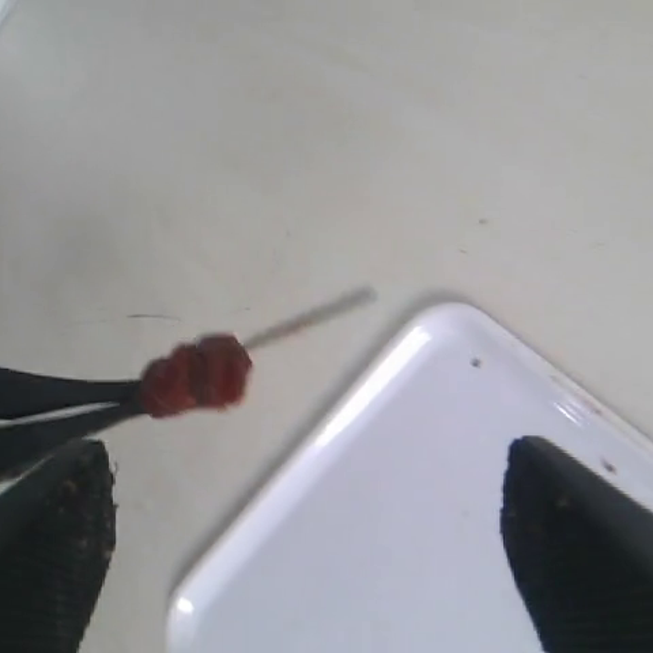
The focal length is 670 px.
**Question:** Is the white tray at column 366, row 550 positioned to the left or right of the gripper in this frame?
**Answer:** From what I can see, right.

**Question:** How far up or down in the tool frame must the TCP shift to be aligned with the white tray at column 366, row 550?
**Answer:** Move the gripper 165 mm down.

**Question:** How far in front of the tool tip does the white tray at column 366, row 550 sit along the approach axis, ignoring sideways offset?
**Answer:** 174 mm or so.

